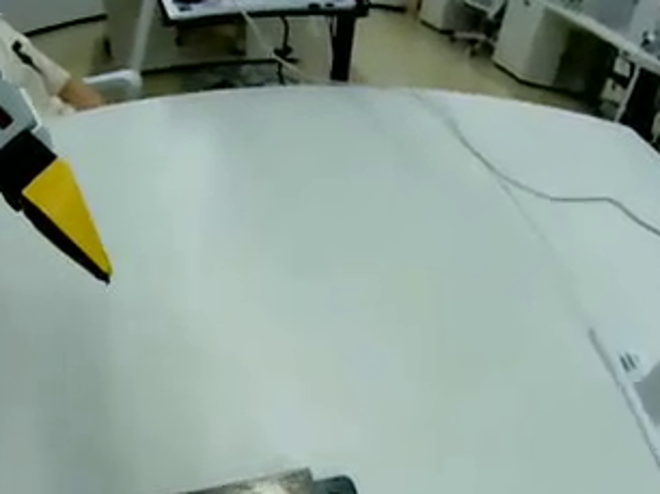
[INFO] distance from camera to the point at column 462, row 393: 283 mm
[INFO] closest between the point at column 1, row 341 and the point at column 415, row 272: the point at column 1, row 341
[INFO] depth order the point at column 130, row 270 vs the point at column 313, row 398 - farther: the point at column 130, row 270
[INFO] measured depth of the point at column 484, row 359: 308 mm
[INFO] the point at column 130, row 270 ↔ the point at column 484, row 359 distance: 266 mm
